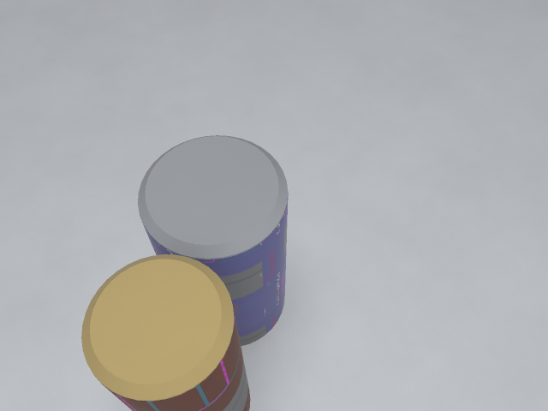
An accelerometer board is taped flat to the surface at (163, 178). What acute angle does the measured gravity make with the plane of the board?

90 deg.

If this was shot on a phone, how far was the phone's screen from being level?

34 deg.

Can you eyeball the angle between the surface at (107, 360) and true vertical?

90 deg.

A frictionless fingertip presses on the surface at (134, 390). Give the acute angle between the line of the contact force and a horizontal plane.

45 deg.

